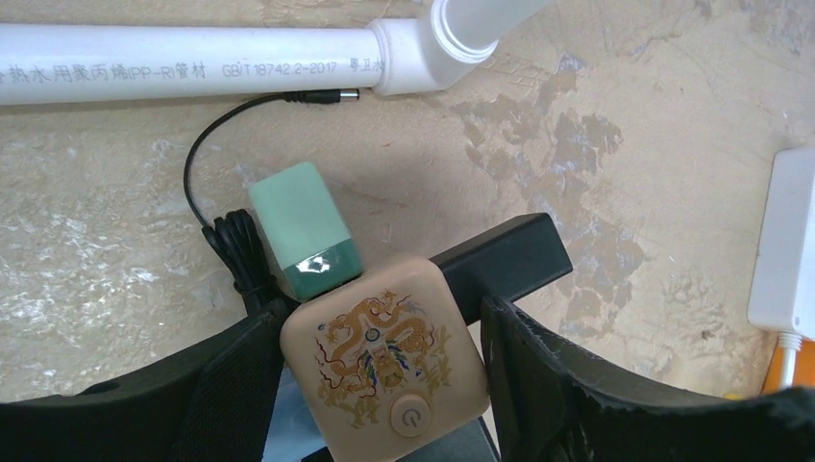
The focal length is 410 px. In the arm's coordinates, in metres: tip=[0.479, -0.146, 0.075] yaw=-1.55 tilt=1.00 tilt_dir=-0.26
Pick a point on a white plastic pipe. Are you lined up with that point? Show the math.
White plastic pipe: pixel (66, 63)
Where the gripper would land if lowered vertically: (391, 302)
Offset right in the image ≈ -0.107 m
Offset up in the image ≈ 0.079 m
Image right, in the arm's axes = (cos(yaw), sin(yaw)) = (cos(-1.55), sin(-1.55)) = (0.021, -1.000)
Image up, in the arm's axes = (-sin(yaw), cos(yaw)) = (1.000, 0.021)
Move = offset right · image right + offset up · image up = -0.107 · (0.021, -1.000) + 0.079 · (1.000, 0.021) = (0.077, 0.109) m
Goal = tip + move = (0.479, -0.146) + (0.077, 0.109) = (0.556, -0.037) m
Length of the move = √(0.077² + 0.109²) = 0.133 m
Lined up (within 0.02 m)? 0.133 ≥ 0.02, so no
